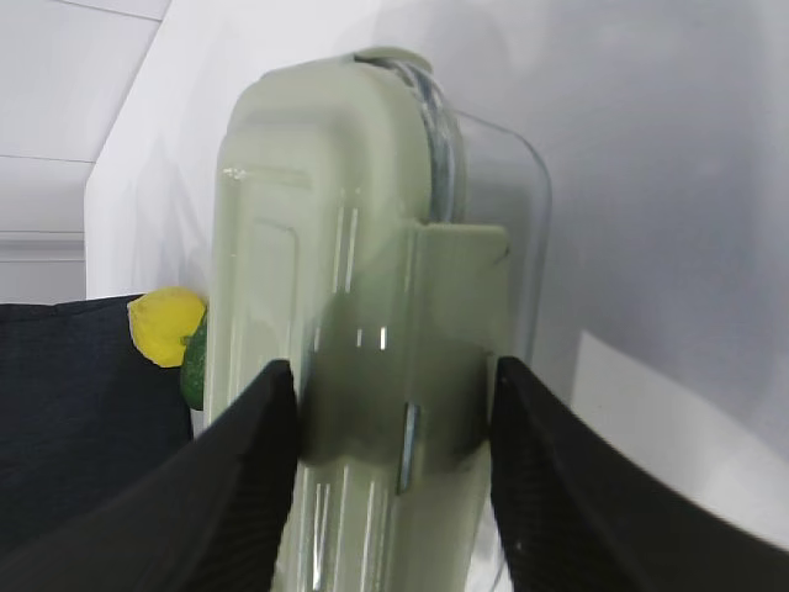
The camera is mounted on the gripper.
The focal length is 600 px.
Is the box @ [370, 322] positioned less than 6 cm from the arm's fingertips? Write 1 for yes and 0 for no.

1

